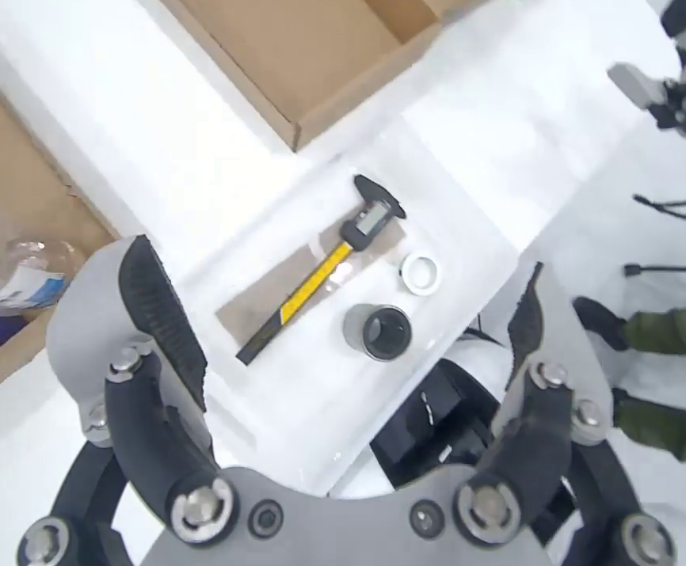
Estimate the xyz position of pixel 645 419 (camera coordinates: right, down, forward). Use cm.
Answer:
(90.5, 41.1, 108.8)

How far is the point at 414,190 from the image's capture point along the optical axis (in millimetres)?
439

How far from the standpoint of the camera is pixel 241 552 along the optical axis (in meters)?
0.059

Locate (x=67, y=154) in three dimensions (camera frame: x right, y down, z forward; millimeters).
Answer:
(-271, -126, 365)

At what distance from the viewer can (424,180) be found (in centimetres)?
44.2

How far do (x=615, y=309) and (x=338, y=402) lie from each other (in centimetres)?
138.8

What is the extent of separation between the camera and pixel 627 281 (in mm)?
1370

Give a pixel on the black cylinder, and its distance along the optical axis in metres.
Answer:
(376, 332), 0.350 metres

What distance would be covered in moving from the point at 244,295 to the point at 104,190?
0.561 feet

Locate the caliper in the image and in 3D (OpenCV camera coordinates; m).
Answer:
[322, 275], at (-0.021, -0.008, 0.398)

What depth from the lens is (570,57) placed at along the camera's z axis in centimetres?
50.3

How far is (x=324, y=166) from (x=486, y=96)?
0.244 meters

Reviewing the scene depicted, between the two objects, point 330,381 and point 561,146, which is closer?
point 330,381

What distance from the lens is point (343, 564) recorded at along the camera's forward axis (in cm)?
5.7

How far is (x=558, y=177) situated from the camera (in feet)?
1.591

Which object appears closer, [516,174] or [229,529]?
[229,529]

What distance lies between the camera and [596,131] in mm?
505

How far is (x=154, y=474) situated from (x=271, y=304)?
1.071 ft

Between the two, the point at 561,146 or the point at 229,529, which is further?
the point at 561,146

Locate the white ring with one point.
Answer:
(421,271)
